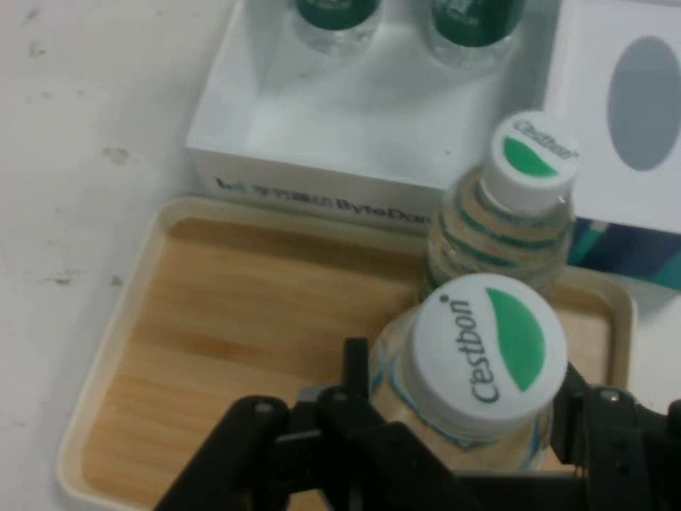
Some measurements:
**From what you can see, is the white Cestbon cap at (530,167) too wide to fit between fingers opened to 0.049 meters? (Y/N)**
N

**Centring the white Cestbon cap at (530,167) horizontally in the frame: does it need to travel right or left?**
left

